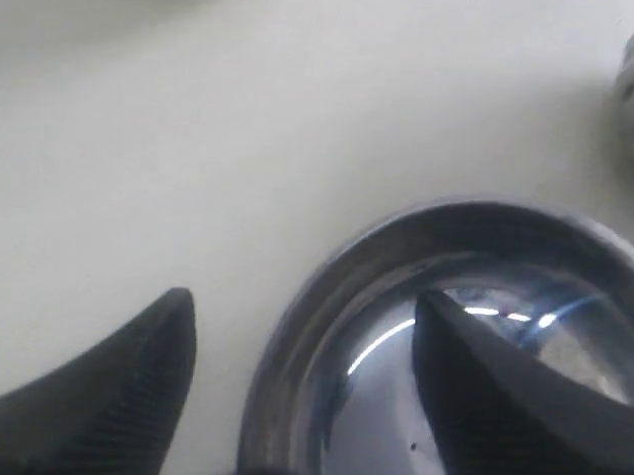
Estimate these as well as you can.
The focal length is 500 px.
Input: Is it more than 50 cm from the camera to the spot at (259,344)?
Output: no
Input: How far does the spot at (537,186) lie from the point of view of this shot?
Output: Its depth is about 21.7 cm.
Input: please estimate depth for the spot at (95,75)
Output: About 19.5 cm from the camera.
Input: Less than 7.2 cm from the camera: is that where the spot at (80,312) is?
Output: no
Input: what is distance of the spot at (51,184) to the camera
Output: I'd say 18.3 cm.
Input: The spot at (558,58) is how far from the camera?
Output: The depth is 23.6 cm.
